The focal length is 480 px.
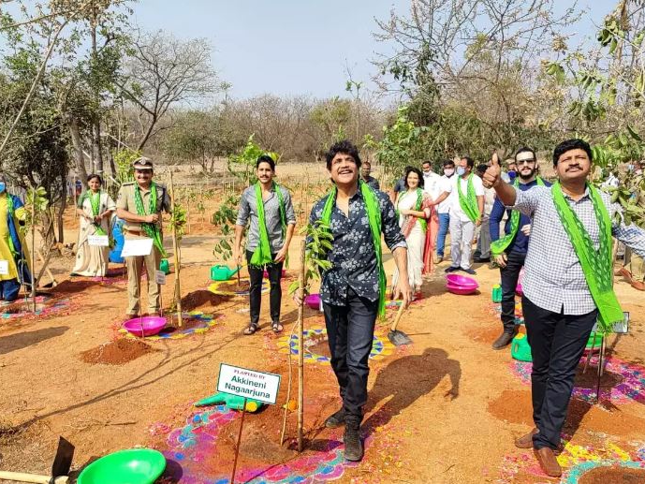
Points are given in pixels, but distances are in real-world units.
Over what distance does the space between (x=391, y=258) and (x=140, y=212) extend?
4.89 meters

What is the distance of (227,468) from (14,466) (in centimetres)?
126

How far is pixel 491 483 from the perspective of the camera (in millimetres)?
2613

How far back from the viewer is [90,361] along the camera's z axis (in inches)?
169

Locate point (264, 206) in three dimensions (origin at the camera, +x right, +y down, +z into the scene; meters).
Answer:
(-0.58, -0.35, 4.78)

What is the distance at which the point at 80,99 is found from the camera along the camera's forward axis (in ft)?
28.7

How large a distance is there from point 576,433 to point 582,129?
9.95ft

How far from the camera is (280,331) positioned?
4928 millimetres

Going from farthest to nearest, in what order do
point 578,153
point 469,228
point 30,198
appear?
point 469,228
point 30,198
point 578,153

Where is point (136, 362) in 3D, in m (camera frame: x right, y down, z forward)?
(-1.65, 1.07, 4.26)

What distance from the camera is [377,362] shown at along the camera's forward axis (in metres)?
4.26

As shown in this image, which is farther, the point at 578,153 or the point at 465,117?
the point at 465,117

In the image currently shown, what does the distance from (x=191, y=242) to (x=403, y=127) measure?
5379mm

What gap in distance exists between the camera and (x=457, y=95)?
472 inches

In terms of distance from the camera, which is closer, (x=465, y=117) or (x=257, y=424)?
(x=257, y=424)

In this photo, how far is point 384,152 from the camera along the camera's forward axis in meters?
10.1

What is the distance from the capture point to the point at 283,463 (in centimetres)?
279

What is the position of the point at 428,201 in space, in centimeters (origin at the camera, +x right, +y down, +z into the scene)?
(121, -46, 551)

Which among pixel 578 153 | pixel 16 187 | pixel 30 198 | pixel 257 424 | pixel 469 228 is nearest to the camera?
pixel 578 153

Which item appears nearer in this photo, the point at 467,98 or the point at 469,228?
the point at 469,228

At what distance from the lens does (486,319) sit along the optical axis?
17.7ft

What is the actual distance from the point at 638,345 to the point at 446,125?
8.71m

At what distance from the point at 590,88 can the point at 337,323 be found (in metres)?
1.91
